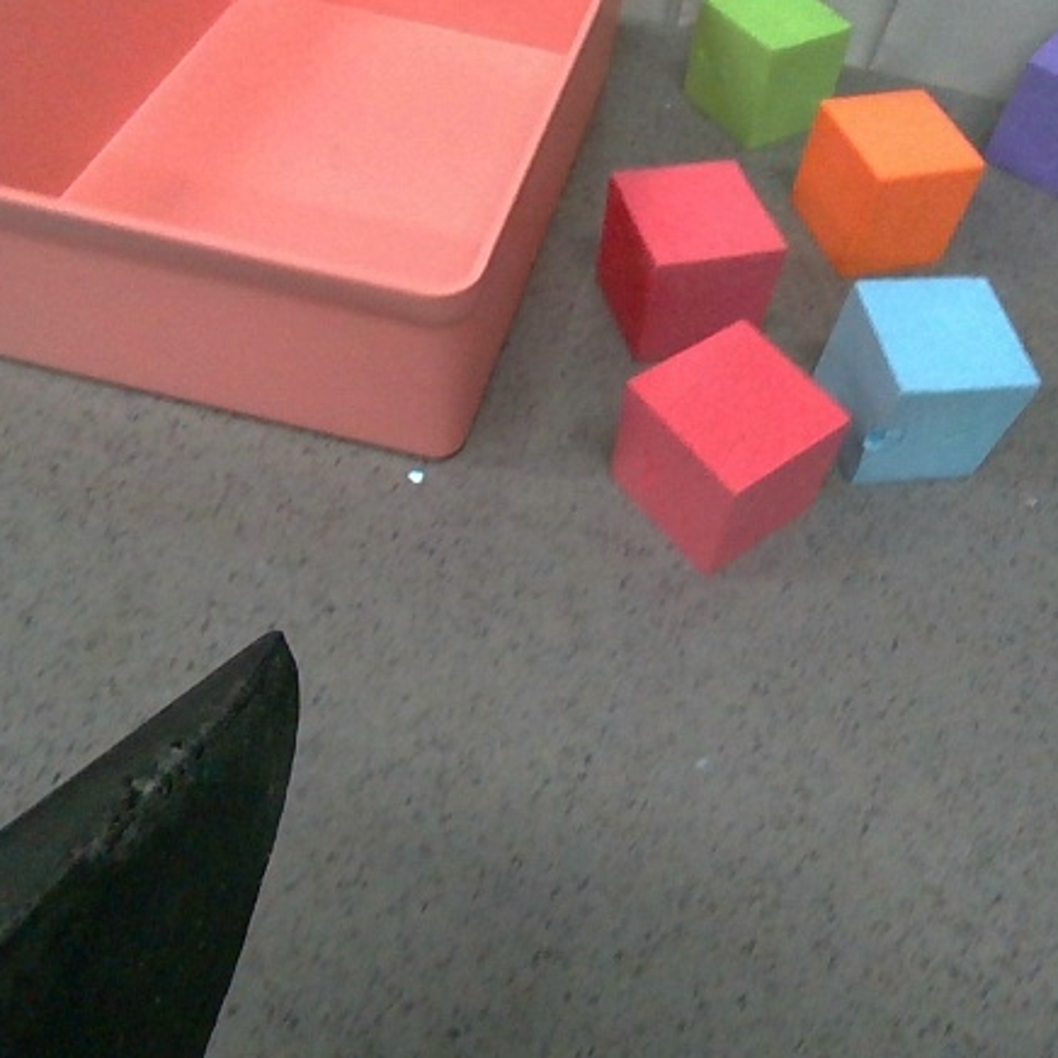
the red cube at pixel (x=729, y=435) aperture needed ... 0.078 m.
